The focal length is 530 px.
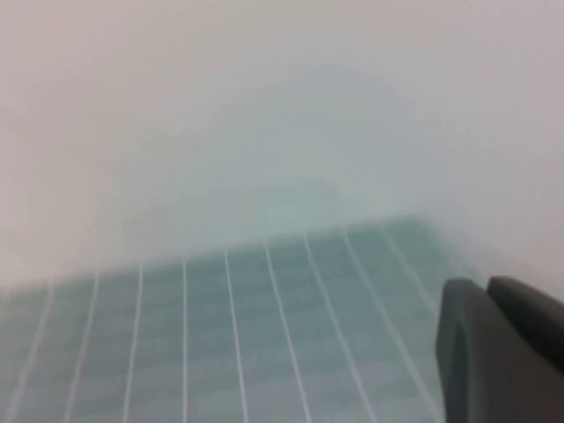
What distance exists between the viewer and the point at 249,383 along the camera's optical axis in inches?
19.90

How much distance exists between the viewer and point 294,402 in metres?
0.481

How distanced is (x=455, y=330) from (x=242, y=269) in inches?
23.21

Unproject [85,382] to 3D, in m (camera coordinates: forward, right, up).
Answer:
(0.523, -0.185, -0.161)

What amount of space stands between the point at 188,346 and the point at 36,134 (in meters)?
0.280

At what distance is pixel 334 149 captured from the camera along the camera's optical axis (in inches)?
24.75

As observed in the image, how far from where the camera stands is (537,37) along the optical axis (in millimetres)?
588

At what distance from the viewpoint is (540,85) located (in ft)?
2.013

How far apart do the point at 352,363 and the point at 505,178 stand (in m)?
0.323

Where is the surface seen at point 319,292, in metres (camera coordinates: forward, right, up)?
(0.629, 0.053, -0.088)

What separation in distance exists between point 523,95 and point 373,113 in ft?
0.571

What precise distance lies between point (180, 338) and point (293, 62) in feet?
1.050

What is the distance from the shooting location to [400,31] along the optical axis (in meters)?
0.567

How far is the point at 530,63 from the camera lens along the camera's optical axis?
60.0cm

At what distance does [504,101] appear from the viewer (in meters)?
0.620

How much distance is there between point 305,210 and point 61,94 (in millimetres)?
305

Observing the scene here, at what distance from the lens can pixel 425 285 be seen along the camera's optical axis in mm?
627

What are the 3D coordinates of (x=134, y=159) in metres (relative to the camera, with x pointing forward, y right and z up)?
(0.607, -0.160, 0.066)
